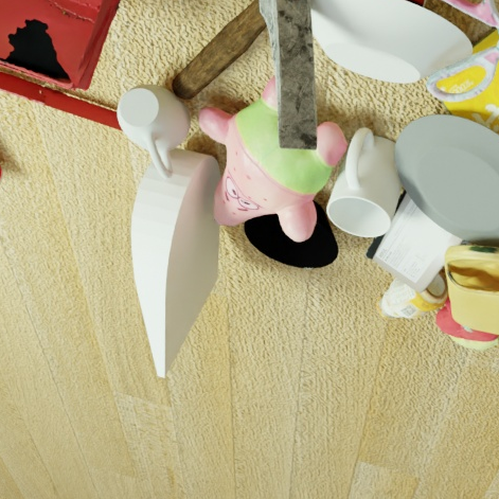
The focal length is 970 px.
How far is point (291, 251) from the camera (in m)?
1.209
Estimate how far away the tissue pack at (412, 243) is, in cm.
117.5
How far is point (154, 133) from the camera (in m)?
1.051
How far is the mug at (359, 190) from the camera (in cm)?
109.0
